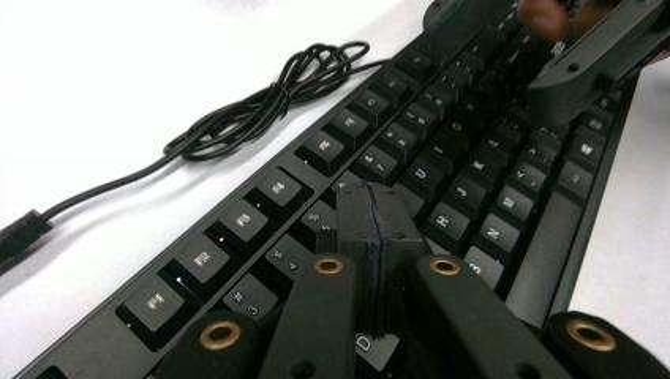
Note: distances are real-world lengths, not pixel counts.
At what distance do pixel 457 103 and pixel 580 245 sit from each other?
89mm

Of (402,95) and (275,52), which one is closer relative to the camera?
(402,95)

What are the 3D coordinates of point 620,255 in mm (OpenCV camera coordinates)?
(137, 32, 164)

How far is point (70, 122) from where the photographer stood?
0.552 feet

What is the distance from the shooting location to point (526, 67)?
207mm

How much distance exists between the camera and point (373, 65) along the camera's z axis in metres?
0.209

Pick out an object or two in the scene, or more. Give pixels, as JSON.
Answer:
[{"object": "coiled cable", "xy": [261, 106]}]

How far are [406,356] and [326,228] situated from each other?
0.050 metres

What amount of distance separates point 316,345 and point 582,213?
0.516ft

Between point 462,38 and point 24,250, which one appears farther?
point 462,38

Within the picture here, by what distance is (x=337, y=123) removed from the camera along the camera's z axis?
0.157 m

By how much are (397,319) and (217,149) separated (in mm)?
125

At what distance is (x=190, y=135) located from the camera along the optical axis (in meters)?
0.162

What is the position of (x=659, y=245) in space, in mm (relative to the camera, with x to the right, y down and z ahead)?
(162, 28, 170)

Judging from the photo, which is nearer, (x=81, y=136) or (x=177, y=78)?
(x=81, y=136)

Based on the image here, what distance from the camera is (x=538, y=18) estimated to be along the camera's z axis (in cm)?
15.2

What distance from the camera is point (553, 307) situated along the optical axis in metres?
0.129

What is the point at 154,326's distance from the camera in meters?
0.103
